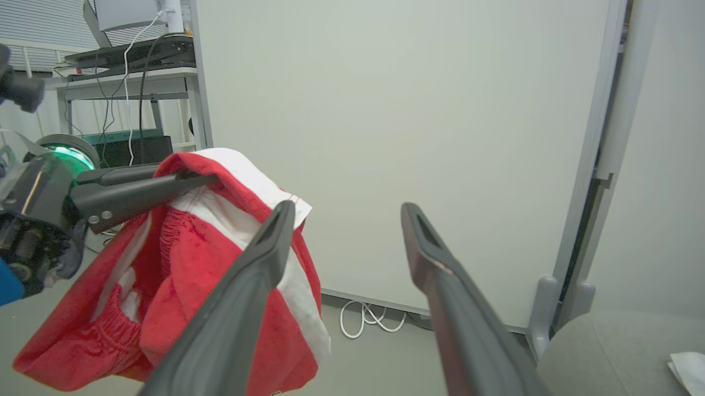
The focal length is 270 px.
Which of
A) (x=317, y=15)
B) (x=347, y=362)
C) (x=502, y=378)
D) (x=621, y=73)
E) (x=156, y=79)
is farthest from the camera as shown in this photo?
(x=156, y=79)

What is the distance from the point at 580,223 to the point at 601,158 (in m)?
0.147

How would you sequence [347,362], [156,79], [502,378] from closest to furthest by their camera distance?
[502,378], [347,362], [156,79]

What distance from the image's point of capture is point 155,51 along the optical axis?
0.938 m

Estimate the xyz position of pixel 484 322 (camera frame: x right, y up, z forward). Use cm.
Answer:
(3.2, -2.9, 6.2)

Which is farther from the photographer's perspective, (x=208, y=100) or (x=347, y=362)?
(x=208, y=100)

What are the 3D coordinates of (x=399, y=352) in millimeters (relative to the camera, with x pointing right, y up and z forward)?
(135, -419, 719)

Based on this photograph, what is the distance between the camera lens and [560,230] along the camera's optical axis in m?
0.592

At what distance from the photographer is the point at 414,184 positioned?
66.7 cm

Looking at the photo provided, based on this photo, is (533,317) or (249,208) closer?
(249,208)

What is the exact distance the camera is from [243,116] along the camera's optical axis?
768 millimetres

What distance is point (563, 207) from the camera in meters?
0.577

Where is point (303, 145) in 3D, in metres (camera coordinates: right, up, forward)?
(-0.125, 0.141, 0.734)

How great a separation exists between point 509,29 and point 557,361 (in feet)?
1.941

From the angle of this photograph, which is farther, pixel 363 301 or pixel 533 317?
pixel 363 301

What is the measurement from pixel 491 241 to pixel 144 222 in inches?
26.89

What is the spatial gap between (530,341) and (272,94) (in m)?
0.919

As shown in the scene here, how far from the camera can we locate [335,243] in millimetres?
793

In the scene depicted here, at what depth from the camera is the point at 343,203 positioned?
745 mm

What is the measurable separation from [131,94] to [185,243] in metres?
1.232

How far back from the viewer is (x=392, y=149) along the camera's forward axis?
0.660 m

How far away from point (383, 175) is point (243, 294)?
0.633 m

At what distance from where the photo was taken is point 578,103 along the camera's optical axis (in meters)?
0.514
